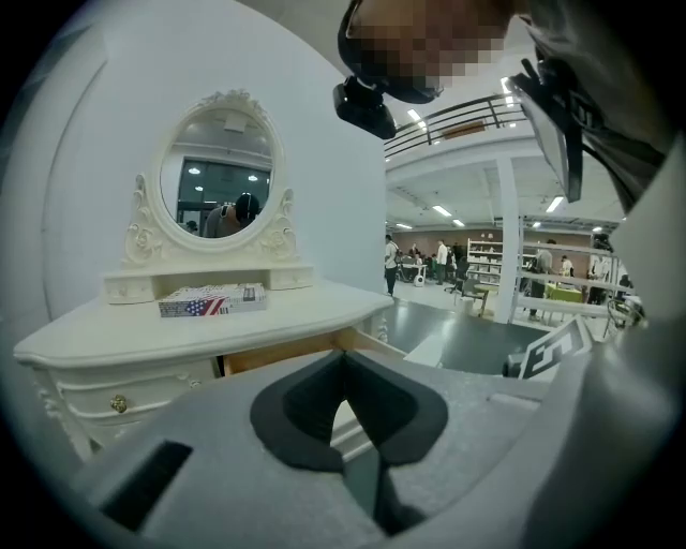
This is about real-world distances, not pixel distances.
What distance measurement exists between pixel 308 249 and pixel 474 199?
4854 millimetres

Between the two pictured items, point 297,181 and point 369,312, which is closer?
point 369,312

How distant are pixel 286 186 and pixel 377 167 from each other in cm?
75.4

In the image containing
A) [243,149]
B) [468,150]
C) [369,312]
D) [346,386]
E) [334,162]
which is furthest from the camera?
[468,150]

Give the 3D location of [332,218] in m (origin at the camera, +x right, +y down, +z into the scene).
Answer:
(-0.055, -0.284, 0.829)

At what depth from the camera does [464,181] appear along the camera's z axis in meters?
2.67

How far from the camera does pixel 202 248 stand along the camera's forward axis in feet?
1.50

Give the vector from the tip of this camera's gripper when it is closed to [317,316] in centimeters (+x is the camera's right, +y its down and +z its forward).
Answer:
(-6.2, 4.3, 22.6)

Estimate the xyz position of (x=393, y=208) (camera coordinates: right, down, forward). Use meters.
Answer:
(1.401, -1.759, 4.208)

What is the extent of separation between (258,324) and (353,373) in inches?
10.20

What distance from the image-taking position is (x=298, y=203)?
2.273ft

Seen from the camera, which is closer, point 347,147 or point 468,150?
point 347,147

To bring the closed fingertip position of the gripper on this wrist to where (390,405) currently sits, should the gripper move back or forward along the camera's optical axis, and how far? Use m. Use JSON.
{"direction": "back", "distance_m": 0.046}

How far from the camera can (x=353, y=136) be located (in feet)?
2.83

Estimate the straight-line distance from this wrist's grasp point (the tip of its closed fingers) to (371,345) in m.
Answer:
0.30

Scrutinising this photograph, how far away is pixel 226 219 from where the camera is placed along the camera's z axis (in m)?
0.54

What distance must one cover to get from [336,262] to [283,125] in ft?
2.41

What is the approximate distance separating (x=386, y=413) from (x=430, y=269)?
577.8 cm

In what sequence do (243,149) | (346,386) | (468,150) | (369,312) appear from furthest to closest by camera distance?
(468,150) > (243,149) > (369,312) > (346,386)

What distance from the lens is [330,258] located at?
2.759 ft

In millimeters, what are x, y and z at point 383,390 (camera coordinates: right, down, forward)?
(20, 60, 69)

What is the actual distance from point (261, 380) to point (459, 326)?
2.66 m

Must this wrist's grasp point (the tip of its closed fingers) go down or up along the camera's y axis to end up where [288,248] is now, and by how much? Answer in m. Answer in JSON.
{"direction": "up", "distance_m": 0.156}

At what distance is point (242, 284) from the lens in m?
0.46

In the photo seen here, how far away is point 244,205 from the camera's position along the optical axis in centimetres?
57.8

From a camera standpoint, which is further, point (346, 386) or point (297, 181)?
point (297, 181)

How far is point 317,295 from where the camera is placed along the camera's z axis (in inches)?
20.42
